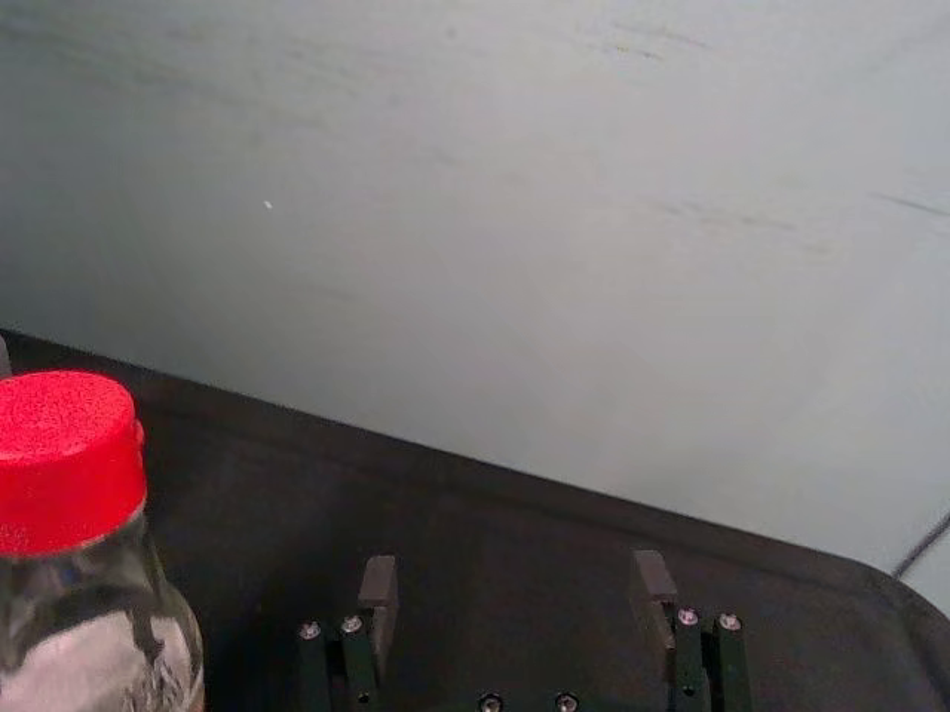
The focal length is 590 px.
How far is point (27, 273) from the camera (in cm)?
74.8
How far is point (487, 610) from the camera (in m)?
0.300
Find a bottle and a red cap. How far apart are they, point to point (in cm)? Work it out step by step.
Bottle: at (100, 637), depth ≈ 12.2 cm
Red cap: at (70, 430), depth ≈ 10.1 cm
Difference across the image ≈ 4.7 cm
Depth difference = 12.2 - 10.1 = 2.1 cm
Total distance = sqrt(difference across the image^2 + depth difference^2) = sqrt(4.7^2 + 2.1^2) = 5.1 cm
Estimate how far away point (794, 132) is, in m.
0.528
